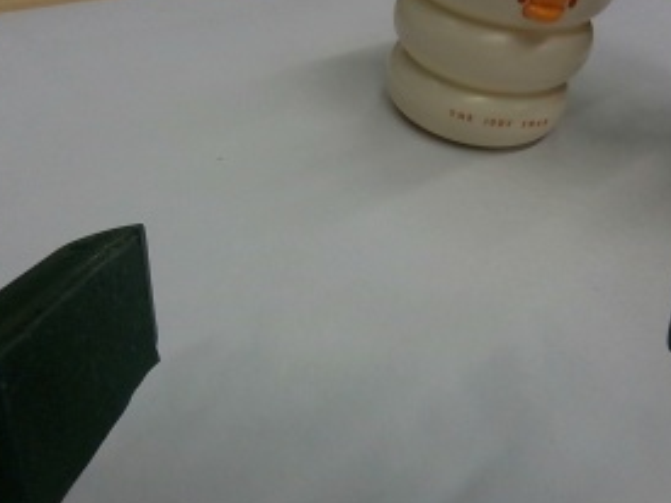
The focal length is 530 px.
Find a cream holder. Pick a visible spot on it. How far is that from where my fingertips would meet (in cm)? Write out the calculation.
Where the fingertips would meet: at (407, 261), depth ≈ 11.4 cm
Cream holder: at (489, 54), depth ≈ 24.0 cm
Forward = object depth - fingertip depth = 24.0 - 11.4 = 12.6 cm
Right of the fingertips ≈ 4.8 cm
Down from the fingertips ≈ -8.6 cm
Distance = √(forward² + right² + down²) = √(12.6² + 4.8² + (-8.6)²) = 16.0 cm
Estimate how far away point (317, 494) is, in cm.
14.7
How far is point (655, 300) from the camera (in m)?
0.217
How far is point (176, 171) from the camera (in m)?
0.240
